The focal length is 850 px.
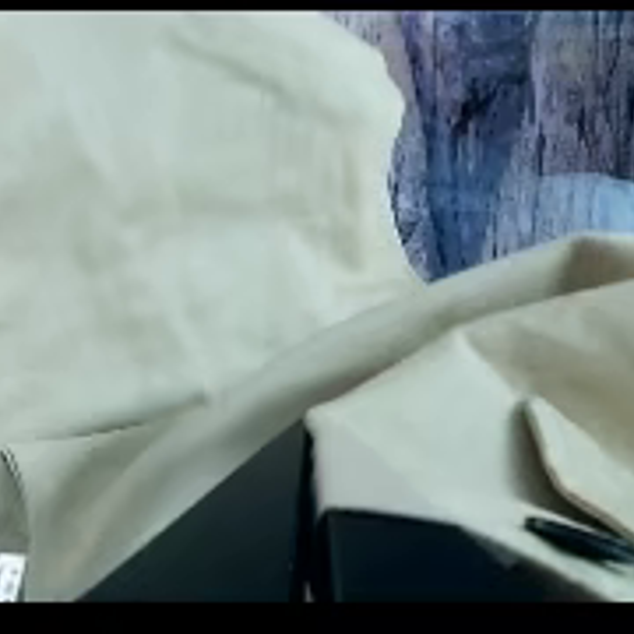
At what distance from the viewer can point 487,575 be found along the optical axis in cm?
12.0

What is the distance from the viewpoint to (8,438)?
23.7 centimetres

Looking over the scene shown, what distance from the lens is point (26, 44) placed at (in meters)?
0.239

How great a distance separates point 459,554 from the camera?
12.4cm

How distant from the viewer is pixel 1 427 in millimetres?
237

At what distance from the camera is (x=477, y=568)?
0.122 m
